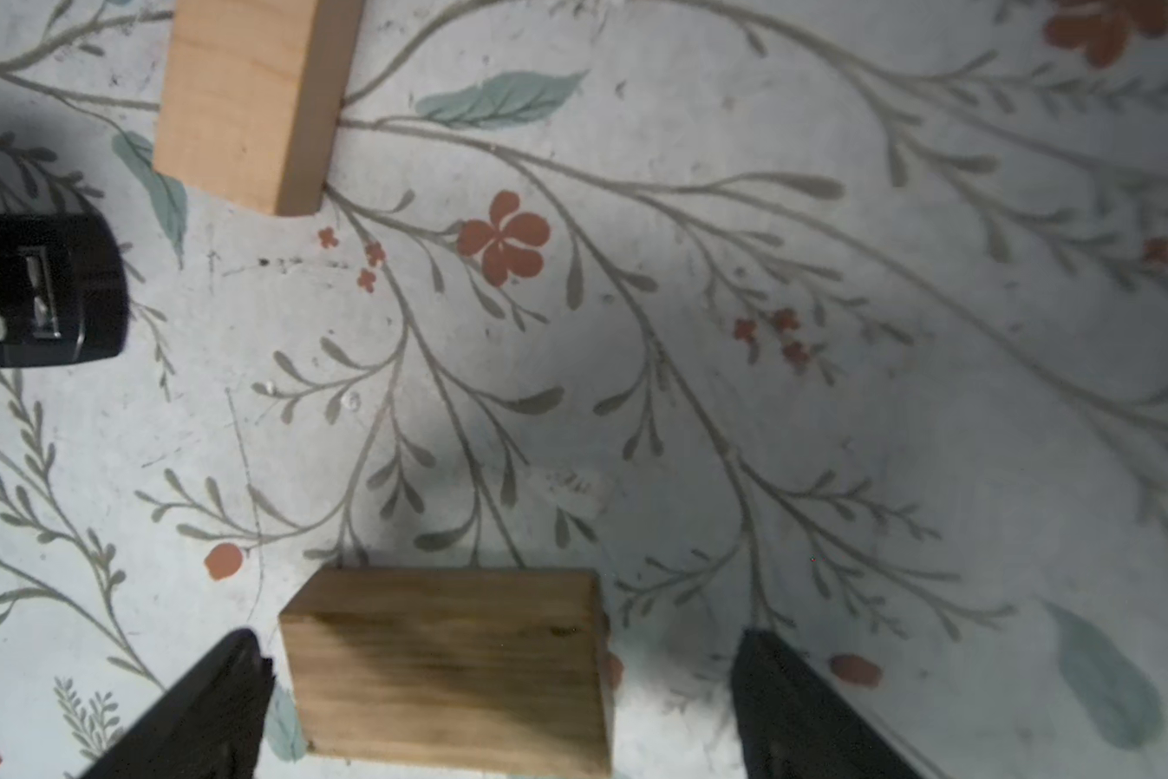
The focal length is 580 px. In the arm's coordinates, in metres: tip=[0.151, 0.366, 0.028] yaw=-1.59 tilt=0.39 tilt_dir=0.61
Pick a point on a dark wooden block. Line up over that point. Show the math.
Dark wooden block: at (450, 670)
Where the gripper would land: (516, 643)
Offset right in the image ≈ -0.012 m
Offset up in the image ≈ -0.006 m
Image right, in the arm's axes = (cos(yaw), sin(yaw)) = (cos(-1.59), sin(-1.59)) = (-0.019, -1.000)
Image up, in the arm's axes = (-sin(yaw), cos(yaw)) = (1.000, -0.019)
Move = offset right × image right + offset up × image up = -0.012 × (-0.019, -1.000) + (-0.006) × (1.000, -0.019) = (-0.006, 0.012) m
Goal = tip + move = (0.151, 0.366) + (-0.006, 0.012) = (0.145, 0.378) m
Distance to move = √((-0.006)² + 0.012²) = 0.013 m
Lined up before moving (within 0.02 m)? 0.013 < 0.02, so yes
